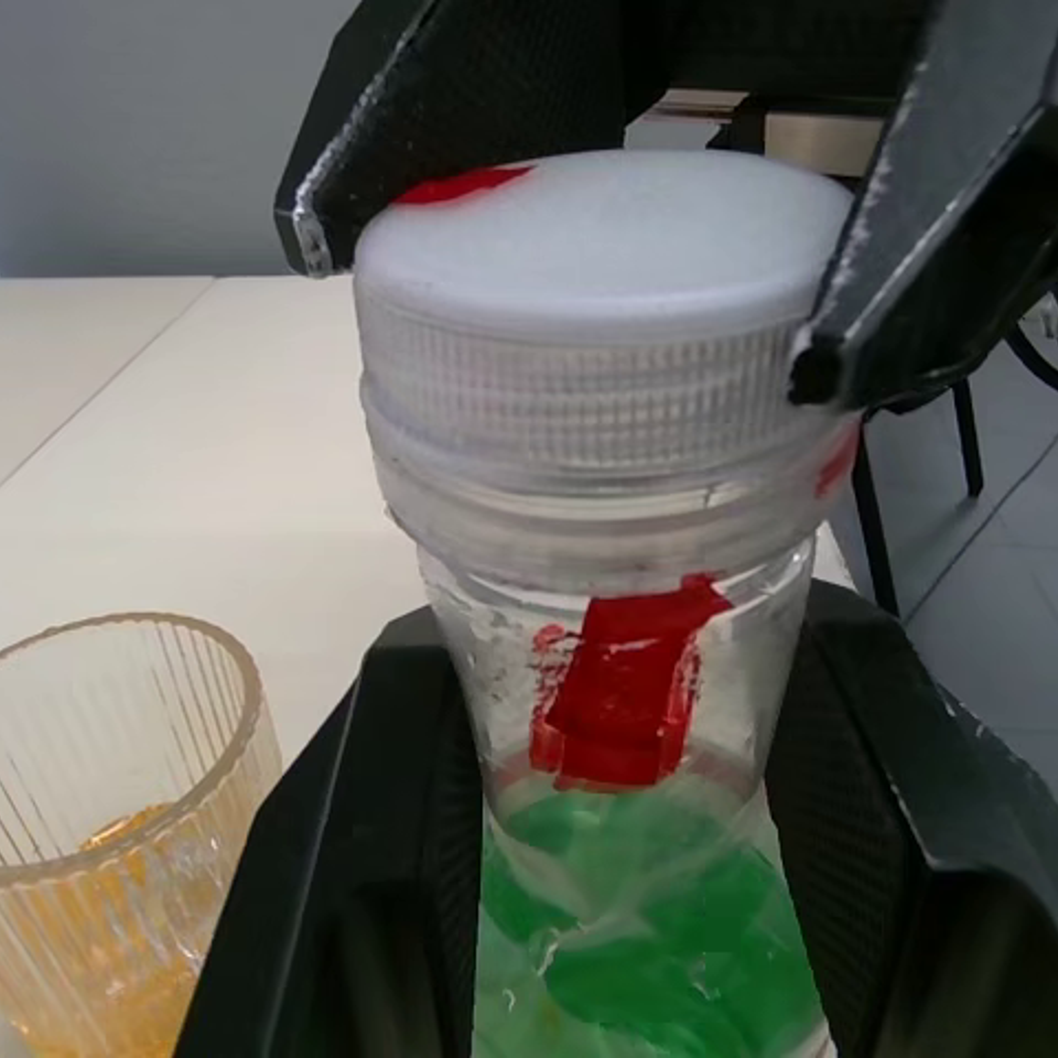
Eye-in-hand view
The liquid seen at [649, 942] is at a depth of 0.094 m.
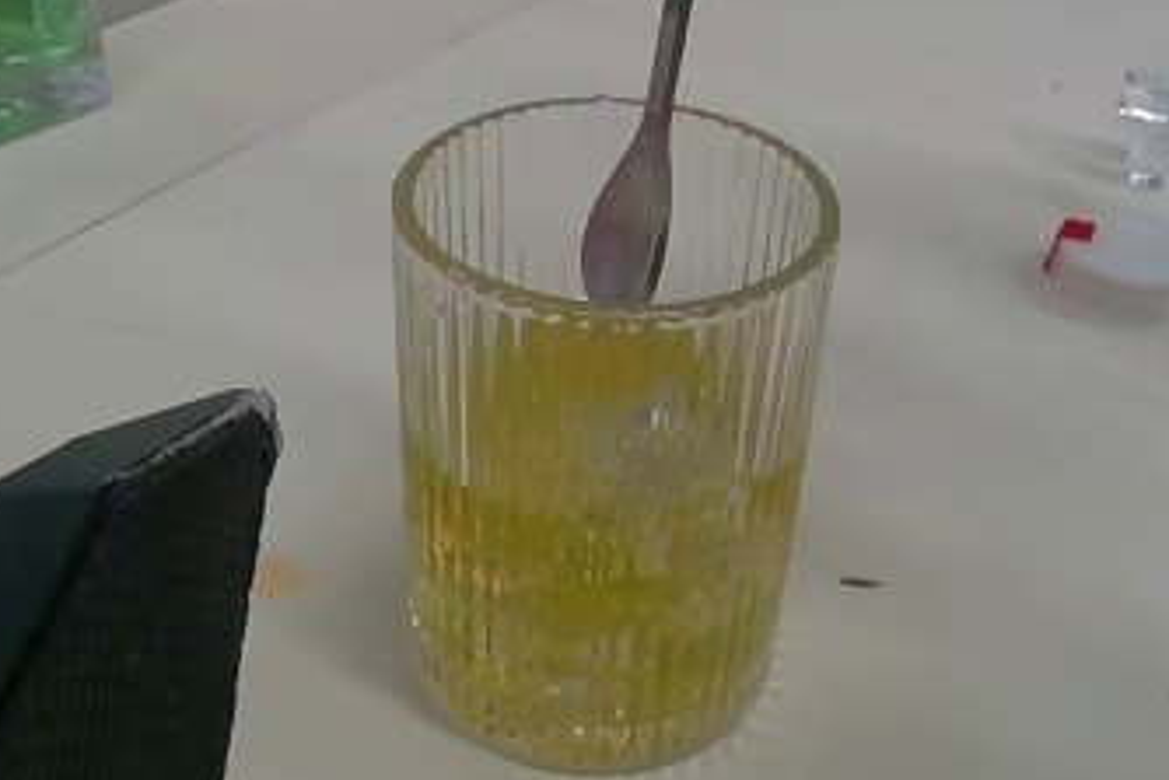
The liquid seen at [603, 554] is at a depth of 0.214 m.
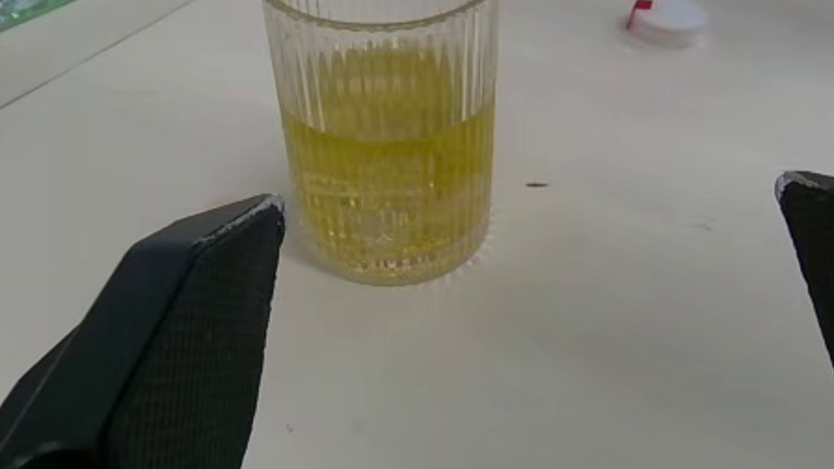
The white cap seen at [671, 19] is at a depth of 0.377 m.
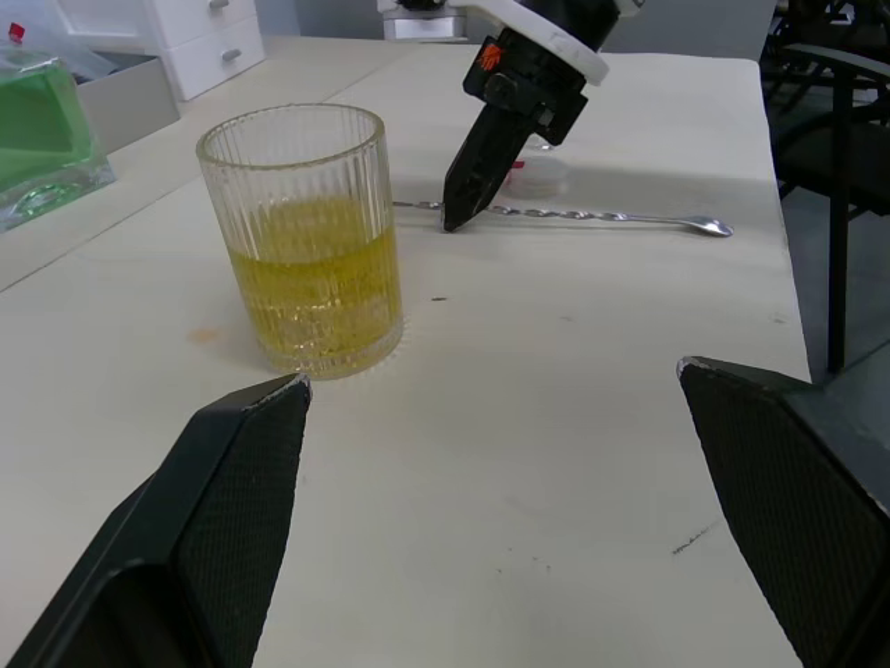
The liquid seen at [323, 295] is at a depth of 0.214 m.
